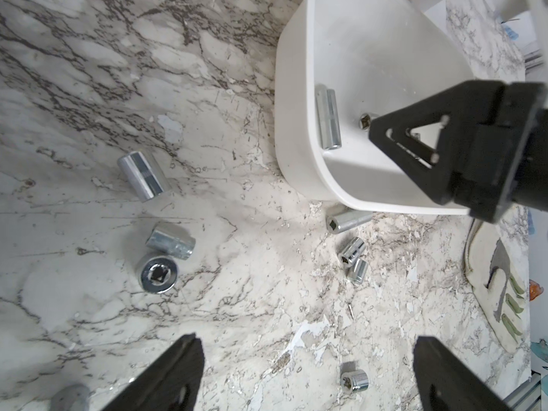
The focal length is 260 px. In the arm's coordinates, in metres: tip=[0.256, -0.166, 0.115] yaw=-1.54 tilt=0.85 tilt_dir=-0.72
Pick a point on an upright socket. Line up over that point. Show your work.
Upright socket: at (157, 274)
Going straight down, the gripper lands at: (213, 294)
Offset right in the picture: about -0.036 m
Offset up in the picture: about 0.018 m
Picture right, in the arm's axes = (cos(yaw), sin(yaw)) = (cos(-1.54), sin(-1.54)) = (0.031, -1.000)
Picture up, in the arm's axes = (-sin(yaw), cos(yaw)) = (1.000, 0.031)
Move = offset right * picture right + offset up * picture up = -0.036 * (0.031, -1.000) + 0.018 * (1.000, 0.031) = (0.017, 0.037) m
Goal = tip + move = (0.256, -0.166) + (0.017, 0.037) = (0.273, -0.129) m
Distance to move = sqrt(0.017^2 + 0.037^2) = 0.041 m
Lined up before the move (within 0.02 m)? 0.041 >= 0.02, so no
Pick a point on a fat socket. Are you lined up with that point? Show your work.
Fat socket: at (143, 175)
Going straight down, the gripper lands at: (213, 294)
Offset right in the picture: about -0.046 m
Offset up in the picture: about 0.069 m
Picture right, in the arm's axes = (cos(yaw), sin(yaw)) = (cos(-1.54), sin(-1.54)) = (0.031, -1.000)
Picture up, in the arm's axes = (-sin(yaw), cos(yaw)) = (1.000, 0.031)
Move = offset right * picture right + offset up * picture up = -0.046 * (0.031, -1.000) + 0.069 * (1.000, 0.031) = (0.068, 0.048) m
Goal = tip + move = (0.256, -0.166) + (0.068, 0.048) = (0.324, -0.118) m
Distance to move = sqrt(0.068^2 + 0.048^2) = 0.083 m
Lined up (within 0.02 m)? 0.083 >= 0.02, so no
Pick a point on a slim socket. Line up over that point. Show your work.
Slim socket: at (350, 220)
Going straight down, the gripper lands at: (213, 294)
Offset right in the picture: about 0.119 m
Offset up in the picture: about 0.050 m
Picture right, in the arm's axes = (cos(yaw), sin(yaw)) = (cos(-1.54), sin(-1.54)) = (0.031, -1.000)
Picture up, in the arm's axes = (-sin(yaw), cos(yaw)) = (1.000, 0.031)
Move = offset right * picture right + offset up * picture up = 0.119 * (0.031, -1.000) + 0.050 * (1.000, 0.031) = (0.054, -0.117) m
Goal = tip + move = (0.256, -0.166) + (0.054, -0.117) = (0.310, -0.283) m
Distance to move = sqrt(0.054^2 + (-0.117)^2) = 0.129 m
Lined up before the move (within 0.02 m)? 0.129 >= 0.02, so no
